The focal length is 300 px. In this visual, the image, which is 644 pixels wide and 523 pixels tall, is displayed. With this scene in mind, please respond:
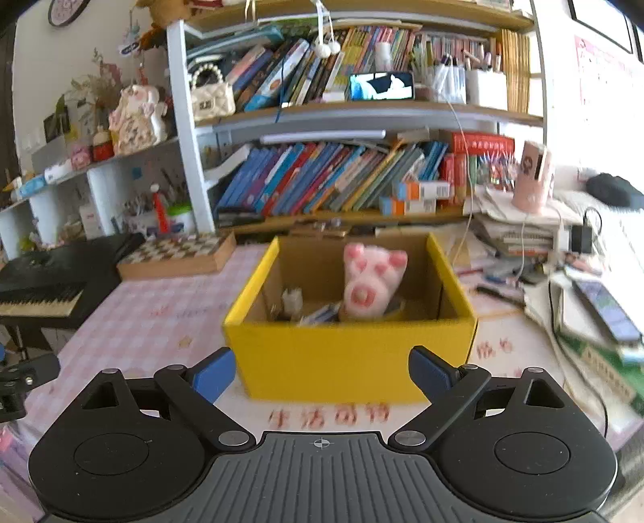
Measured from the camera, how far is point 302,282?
46.8 cm

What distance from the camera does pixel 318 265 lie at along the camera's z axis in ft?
1.487

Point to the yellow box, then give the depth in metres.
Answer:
(354, 358), 0.265 metres

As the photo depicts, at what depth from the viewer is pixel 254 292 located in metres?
0.348

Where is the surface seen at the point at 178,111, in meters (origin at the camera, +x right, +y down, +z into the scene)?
(-0.341, -0.390, 0.565)

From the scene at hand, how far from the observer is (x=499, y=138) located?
68.8 cm

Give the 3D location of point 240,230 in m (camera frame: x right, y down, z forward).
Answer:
(-0.213, -0.121, 0.738)

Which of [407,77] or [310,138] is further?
[310,138]

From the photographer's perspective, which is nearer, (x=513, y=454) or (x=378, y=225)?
(x=513, y=454)

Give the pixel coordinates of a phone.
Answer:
(608, 308)

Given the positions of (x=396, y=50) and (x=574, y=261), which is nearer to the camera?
(x=574, y=261)

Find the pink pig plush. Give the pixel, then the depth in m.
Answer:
(372, 282), 0.358 m

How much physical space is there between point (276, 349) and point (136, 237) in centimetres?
69.5

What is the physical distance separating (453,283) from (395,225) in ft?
1.531

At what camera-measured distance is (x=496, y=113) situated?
1.880 feet

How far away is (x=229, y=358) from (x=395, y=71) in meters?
0.694

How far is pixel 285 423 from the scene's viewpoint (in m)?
0.296

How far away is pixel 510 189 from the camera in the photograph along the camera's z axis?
26.69 inches

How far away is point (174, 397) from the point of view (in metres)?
0.069

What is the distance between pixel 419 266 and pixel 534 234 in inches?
12.95
